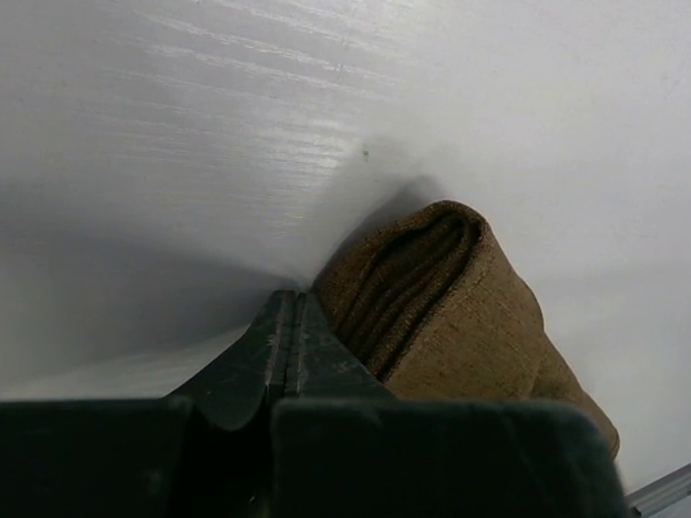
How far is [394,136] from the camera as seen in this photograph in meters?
0.14

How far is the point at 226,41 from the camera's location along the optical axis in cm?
10.2

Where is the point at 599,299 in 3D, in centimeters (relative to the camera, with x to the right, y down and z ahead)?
(12.0, 1.9, 26.0)

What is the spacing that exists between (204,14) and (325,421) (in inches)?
3.45

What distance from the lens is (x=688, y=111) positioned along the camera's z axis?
0.678ft

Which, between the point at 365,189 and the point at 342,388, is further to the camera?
the point at 365,189

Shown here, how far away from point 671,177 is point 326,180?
17.1 cm

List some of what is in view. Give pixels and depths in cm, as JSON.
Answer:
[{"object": "case", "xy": [450, 304], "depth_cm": 14.4}]

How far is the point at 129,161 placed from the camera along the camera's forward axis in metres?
0.10

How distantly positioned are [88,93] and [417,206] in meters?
0.09

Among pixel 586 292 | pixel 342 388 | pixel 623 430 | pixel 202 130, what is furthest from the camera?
pixel 623 430

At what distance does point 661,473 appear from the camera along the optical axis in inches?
23.90

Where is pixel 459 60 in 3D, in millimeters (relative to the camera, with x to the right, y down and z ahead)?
(29, -50, 135)

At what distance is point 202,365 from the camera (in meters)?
0.15

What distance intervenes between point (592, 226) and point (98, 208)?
0.609 ft

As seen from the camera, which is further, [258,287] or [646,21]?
[646,21]

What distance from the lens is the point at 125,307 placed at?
0.406ft

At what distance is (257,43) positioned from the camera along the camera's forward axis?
10.5cm
